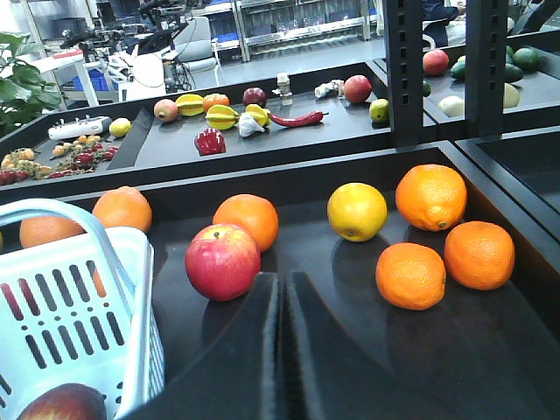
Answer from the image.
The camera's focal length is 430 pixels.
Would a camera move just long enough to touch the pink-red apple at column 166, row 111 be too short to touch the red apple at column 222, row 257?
no
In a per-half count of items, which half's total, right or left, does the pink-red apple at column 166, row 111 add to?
left
